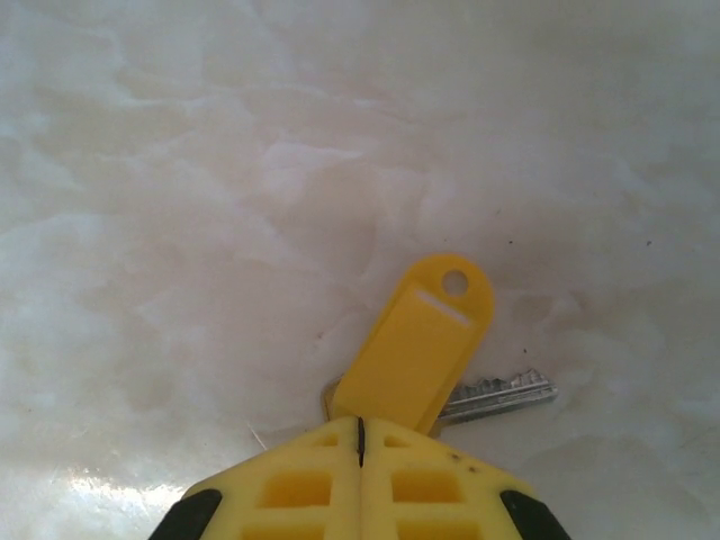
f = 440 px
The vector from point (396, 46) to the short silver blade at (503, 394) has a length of 3 inches.
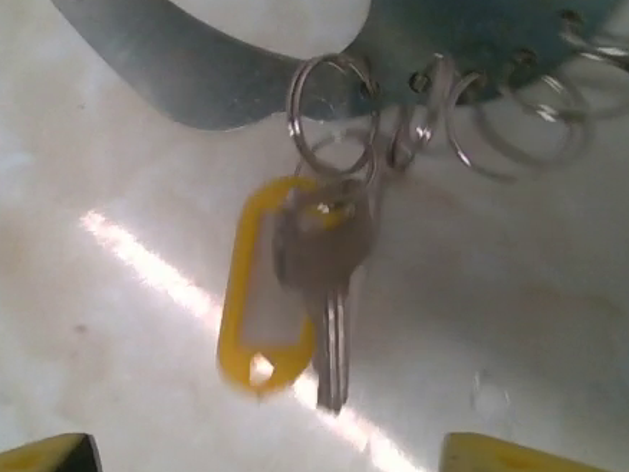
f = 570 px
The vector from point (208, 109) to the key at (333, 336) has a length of 2 inches.
